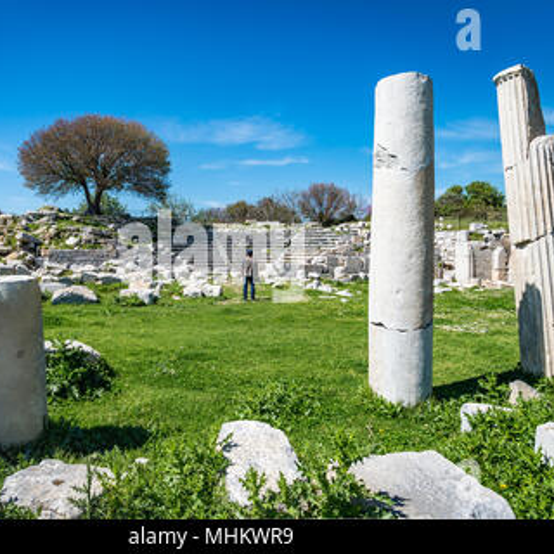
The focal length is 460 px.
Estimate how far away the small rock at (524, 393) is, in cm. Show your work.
Opposite edges: (509, 394), (540, 394)
Real size ≈ 35.2 cm
Size in the image = 540 − 509 = 31 px
Distance = focal length × real size ÷ size in the image = 460 × 35.2 ÷ 31 = 522.3 cm
